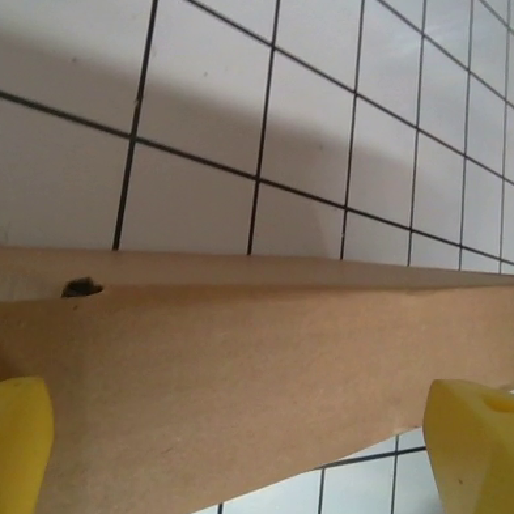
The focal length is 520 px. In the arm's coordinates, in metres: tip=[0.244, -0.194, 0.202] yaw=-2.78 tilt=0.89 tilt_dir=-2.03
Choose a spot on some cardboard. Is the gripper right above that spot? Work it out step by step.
Cardboard: at (202, 391)
Going straight down, the gripper lands at: (161, 381)
Gap right in the picture ≈ 0.011 m
Gap up in the picture ≈ -0.004 m
Picture right, in the arm's axes = (cos(yaw), sin(yaw)) = (cos(-2.78), sin(-2.78)) = (-0.935, -0.354)
Picture up, in the arm's axes = (-sin(yaw), cos(yaw)) = (0.354, -0.935)
Move = gap right × picture right + gap up × picture up = 0.011 × (-0.935, -0.354) + (-0.004) × (0.354, -0.935) = (-0.012, 0.000) m
Goal = tip + move = (0.244, -0.194) + (-0.012, 0.000) = (0.232, -0.194) m
Length of the move = √((-0.012)² + 0.000²) = 0.012 m
Lined up (within 0.02 m)? 0.012 < 0.02, so yes
